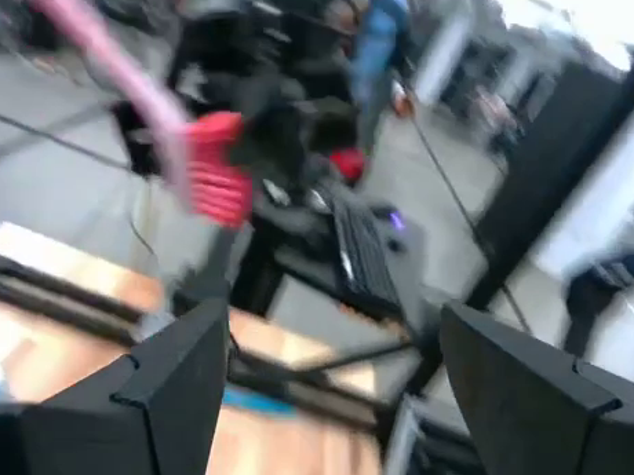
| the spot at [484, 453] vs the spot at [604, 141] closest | the spot at [484, 453] |
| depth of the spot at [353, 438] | 29.1 in |
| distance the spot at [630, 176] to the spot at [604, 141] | 145.2 in |
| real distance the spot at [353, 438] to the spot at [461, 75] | 207.5 in |
